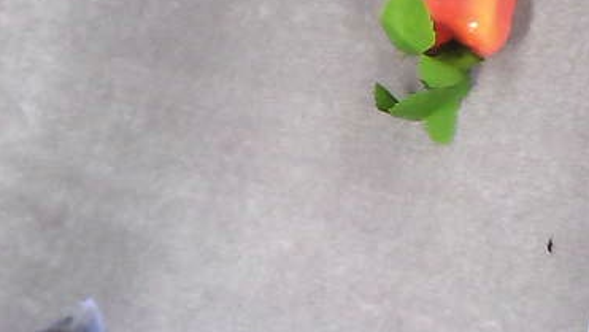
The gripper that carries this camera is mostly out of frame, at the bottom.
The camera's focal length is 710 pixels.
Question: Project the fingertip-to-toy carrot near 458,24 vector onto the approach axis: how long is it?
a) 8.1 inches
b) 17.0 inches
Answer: a

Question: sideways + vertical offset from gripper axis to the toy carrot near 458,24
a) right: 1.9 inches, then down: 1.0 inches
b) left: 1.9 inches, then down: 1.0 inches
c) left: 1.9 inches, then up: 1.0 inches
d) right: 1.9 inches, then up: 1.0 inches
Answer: d

